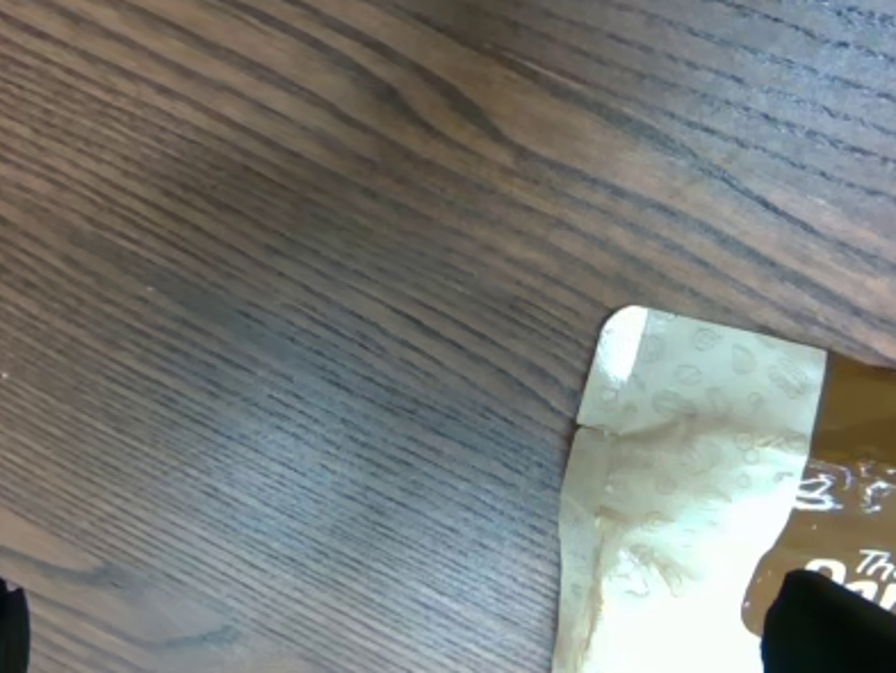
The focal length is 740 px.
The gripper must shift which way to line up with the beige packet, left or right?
Right
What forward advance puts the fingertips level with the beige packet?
0.051 meters
